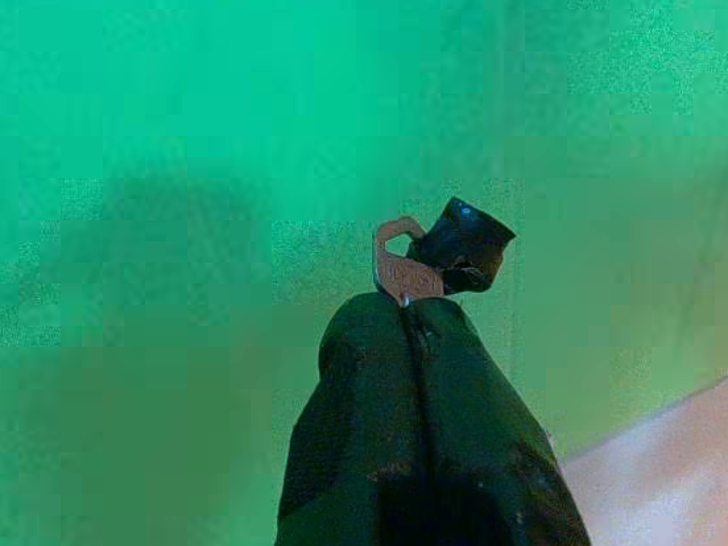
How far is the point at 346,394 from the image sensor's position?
68 millimetres

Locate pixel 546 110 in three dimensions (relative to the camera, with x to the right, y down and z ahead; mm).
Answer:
(69, -62, 205)

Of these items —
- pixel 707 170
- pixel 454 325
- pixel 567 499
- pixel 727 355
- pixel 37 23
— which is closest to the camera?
pixel 567 499

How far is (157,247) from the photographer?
0.170 metres

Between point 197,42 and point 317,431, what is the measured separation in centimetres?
12.2

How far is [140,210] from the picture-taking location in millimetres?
162

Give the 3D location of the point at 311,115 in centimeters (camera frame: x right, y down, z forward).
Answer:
(-1.6, -4.9, 16.9)

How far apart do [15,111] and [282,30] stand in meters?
0.074

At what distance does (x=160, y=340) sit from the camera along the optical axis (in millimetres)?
185

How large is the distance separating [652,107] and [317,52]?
149 mm

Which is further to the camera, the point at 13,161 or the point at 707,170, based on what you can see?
the point at 707,170

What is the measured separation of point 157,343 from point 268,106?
89 mm

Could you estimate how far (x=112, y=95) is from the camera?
0.145 metres

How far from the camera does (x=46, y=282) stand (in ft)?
0.528

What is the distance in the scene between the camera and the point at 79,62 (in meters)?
0.138

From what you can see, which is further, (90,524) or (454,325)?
(90,524)

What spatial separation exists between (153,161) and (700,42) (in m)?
0.216

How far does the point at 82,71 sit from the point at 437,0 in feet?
0.345

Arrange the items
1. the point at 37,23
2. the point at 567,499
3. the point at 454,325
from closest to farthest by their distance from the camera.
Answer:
the point at 567,499 → the point at 454,325 → the point at 37,23

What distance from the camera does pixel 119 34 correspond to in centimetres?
13.9

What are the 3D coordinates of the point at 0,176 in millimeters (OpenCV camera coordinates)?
(-98, -26, 143)

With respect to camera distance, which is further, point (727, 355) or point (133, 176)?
point (727, 355)

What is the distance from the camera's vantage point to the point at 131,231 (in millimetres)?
164
